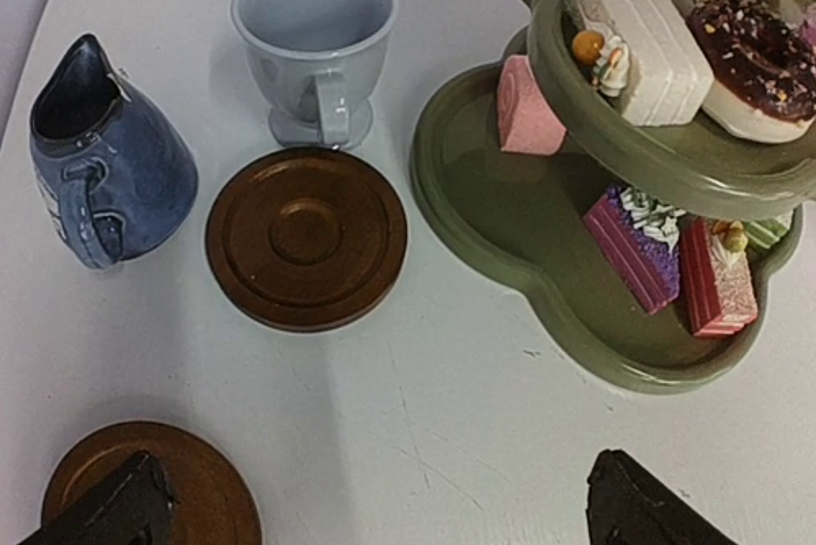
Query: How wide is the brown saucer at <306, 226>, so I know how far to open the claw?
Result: about 0.108 m
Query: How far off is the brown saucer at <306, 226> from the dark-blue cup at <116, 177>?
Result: about 0.105 m
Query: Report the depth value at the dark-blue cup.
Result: about 0.252 m
